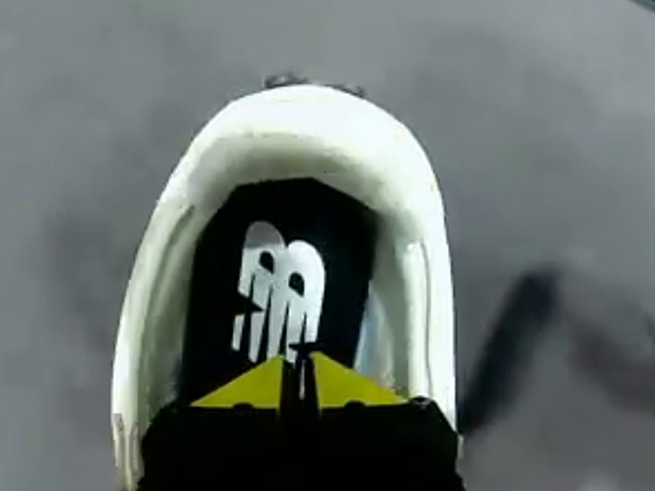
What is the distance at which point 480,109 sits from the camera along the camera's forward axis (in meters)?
0.21

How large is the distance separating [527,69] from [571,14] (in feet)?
0.18

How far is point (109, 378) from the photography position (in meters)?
0.18

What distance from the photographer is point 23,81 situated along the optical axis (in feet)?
0.59

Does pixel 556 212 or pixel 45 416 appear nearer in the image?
pixel 45 416

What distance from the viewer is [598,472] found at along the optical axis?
0.21 m

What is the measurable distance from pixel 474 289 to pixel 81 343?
175 millimetres

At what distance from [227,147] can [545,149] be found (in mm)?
169

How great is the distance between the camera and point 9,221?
179 millimetres

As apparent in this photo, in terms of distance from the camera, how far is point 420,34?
207 mm

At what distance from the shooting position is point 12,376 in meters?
0.18

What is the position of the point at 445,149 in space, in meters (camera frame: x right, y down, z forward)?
(0.054, -0.042, 0.206)

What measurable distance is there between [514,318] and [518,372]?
0.03 metres

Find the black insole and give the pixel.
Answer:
(285, 258)

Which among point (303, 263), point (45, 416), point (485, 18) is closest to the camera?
point (303, 263)

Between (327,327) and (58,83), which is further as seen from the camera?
(58,83)

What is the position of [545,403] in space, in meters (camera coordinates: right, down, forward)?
(0.109, 0.081, 0.210)

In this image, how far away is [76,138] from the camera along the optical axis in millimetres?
185
